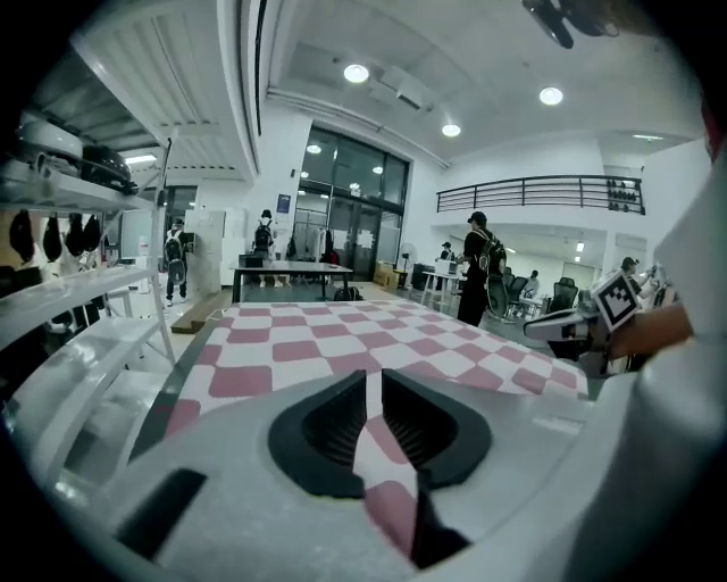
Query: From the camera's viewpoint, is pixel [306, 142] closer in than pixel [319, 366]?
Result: Nope
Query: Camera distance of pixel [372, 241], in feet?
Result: The photo places pixel [372, 241] at a depth of 17.9 feet.
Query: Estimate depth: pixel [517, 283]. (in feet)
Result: In this image, the depth of pixel [517, 283] is roughly 10.0 feet.
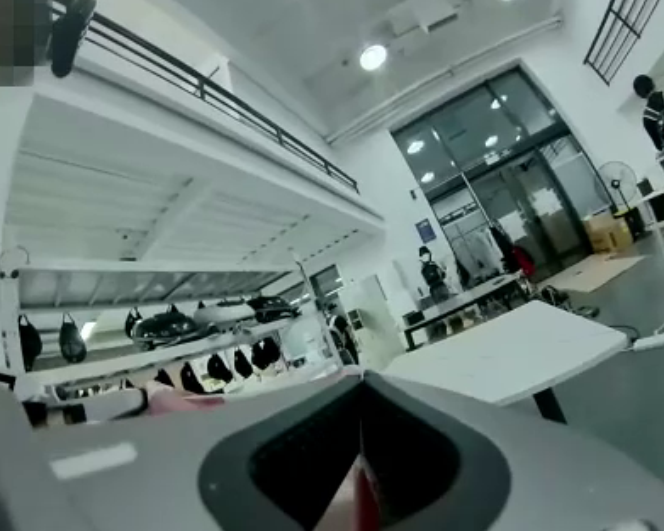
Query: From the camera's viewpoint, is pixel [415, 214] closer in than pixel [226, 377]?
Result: Nope
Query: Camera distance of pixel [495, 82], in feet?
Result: The photo places pixel [495, 82] at a depth of 14.5 feet.
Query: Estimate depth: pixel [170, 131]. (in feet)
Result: In this image, the depth of pixel [170, 131] is roughly 4.8 feet.
